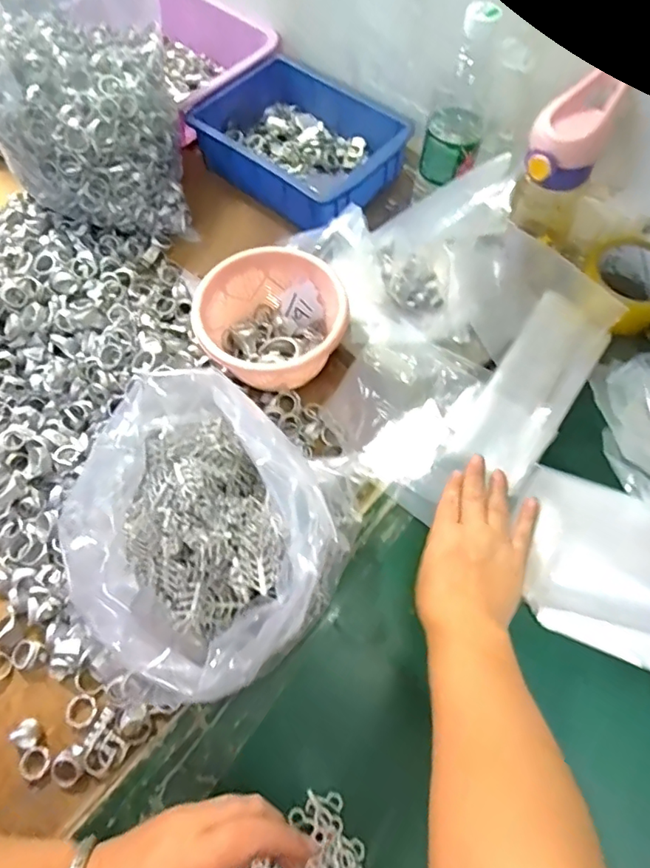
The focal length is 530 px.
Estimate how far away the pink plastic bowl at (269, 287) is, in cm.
55.0
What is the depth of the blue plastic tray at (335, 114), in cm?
69.4
